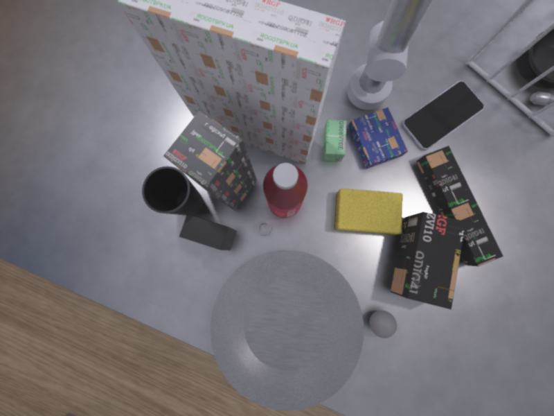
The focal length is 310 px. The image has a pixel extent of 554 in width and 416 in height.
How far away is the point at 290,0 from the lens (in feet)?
2.016

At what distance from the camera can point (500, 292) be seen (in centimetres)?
52.6

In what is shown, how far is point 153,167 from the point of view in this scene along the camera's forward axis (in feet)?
1.870

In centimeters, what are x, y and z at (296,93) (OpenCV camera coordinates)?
(2.1, -12.4, 33.3)

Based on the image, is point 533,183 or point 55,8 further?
point 55,8

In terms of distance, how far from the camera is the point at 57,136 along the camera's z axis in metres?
0.583

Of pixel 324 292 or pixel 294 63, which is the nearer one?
pixel 294 63

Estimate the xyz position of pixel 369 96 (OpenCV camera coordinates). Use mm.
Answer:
(165, -199, 545)

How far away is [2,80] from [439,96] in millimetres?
845

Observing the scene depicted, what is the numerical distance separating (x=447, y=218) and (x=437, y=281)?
0.097m

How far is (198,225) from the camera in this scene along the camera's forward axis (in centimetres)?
46.4

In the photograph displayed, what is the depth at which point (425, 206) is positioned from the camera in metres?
0.549

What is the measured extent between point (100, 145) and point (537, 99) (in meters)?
0.812

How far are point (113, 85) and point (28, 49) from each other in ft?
0.635

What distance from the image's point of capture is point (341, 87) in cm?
58.5

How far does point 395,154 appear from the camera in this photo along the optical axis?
53.6 cm

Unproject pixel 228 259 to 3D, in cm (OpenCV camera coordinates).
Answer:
(-8.7, 9.2, 54.3)

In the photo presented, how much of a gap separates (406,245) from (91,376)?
56.01 inches

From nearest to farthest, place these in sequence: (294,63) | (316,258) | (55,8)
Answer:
(294,63)
(316,258)
(55,8)

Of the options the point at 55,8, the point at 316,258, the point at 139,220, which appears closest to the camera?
the point at 316,258

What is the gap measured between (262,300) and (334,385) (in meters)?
0.176

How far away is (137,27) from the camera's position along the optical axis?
0.313m

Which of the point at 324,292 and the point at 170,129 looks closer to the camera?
the point at 324,292
